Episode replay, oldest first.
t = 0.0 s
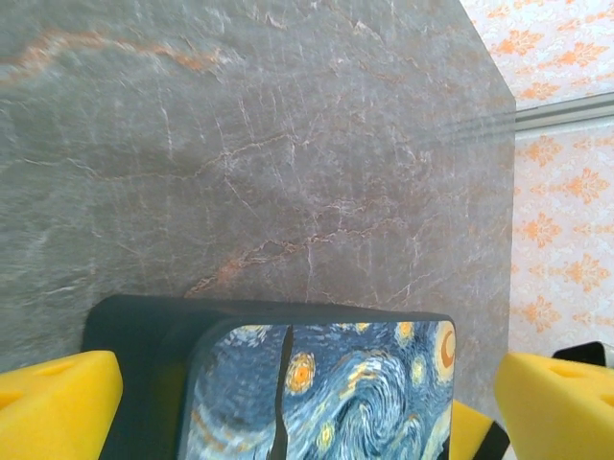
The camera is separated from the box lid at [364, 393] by 14.1 centimetres.
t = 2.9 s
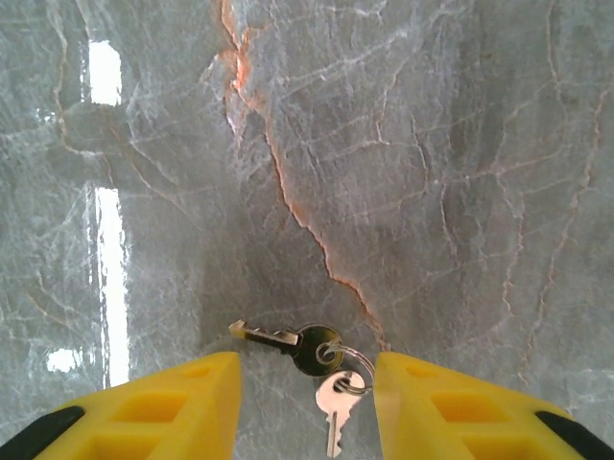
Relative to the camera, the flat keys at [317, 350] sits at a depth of 10.1 centimetres.
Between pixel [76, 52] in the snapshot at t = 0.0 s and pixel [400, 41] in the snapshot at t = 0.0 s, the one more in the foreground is pixel [76, 52] in the snapshot at t = 0.0 s.
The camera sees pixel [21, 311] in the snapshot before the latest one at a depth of 12.4 centimetres.
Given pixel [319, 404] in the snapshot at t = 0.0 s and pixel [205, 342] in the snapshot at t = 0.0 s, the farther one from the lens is pixel [319, 404] in the snapshot at t = 0.0 s.
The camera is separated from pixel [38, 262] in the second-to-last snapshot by 12.8 centimetres.
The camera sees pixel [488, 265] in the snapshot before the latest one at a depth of 51.0 centimetres.
